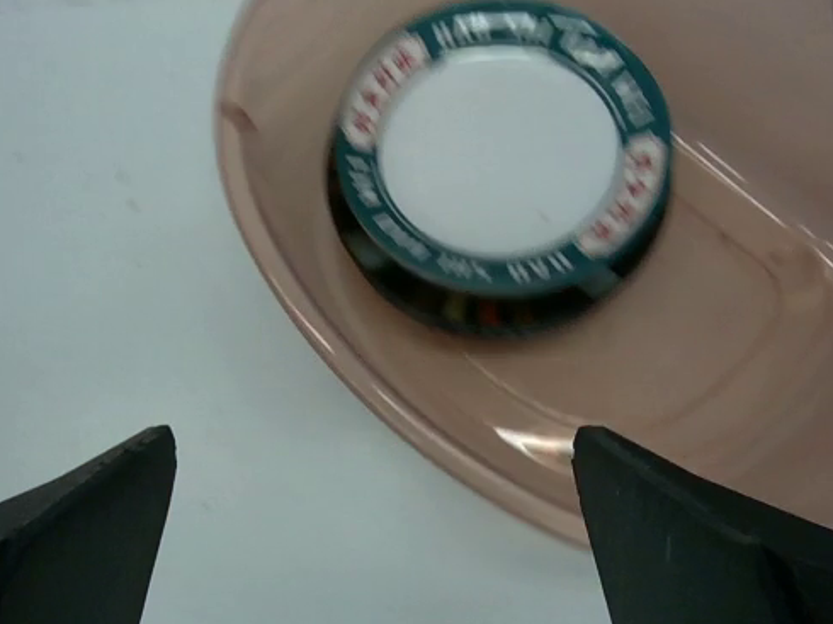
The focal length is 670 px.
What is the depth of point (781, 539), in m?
0.08
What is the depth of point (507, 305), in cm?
40.3
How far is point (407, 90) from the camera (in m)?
0.44
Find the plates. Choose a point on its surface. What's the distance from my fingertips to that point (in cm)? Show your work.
Where the fingertips would meet: at (369, 443), depth ≈ 14.9 cm
Plates: at (502, 140), depth ≈ 42.8 cm
Ahead = object depth − fingertip depth = 42.8 − 14.9 = 27.9 cm
Right of the fingertips ≈ 8.1 cm
Down from the fingertips ≈ -15.0 cm
Straight-line distance = √(ahead² + right² + down²) = √(27.9² + 8.1² + (-15.0)²) = 32.7 cm
